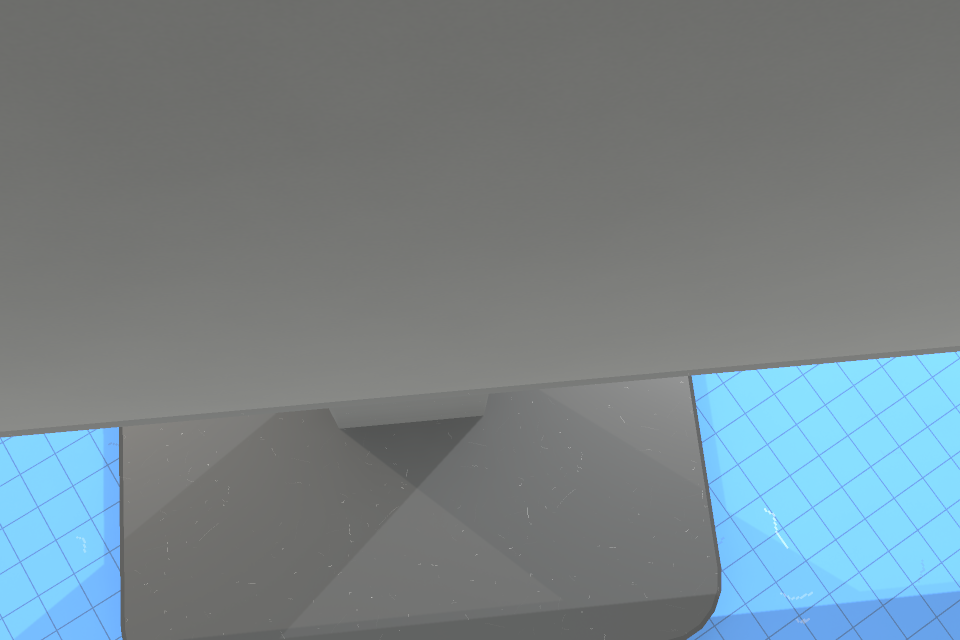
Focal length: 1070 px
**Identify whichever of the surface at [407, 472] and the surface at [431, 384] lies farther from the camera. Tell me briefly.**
The surface at [407, 472], I'd say.

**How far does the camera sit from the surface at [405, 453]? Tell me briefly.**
Roughly 403 mm.

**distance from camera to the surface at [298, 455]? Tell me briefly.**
401 mm or so.

